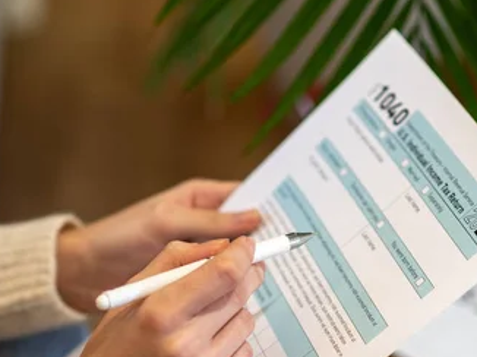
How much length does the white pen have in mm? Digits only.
135
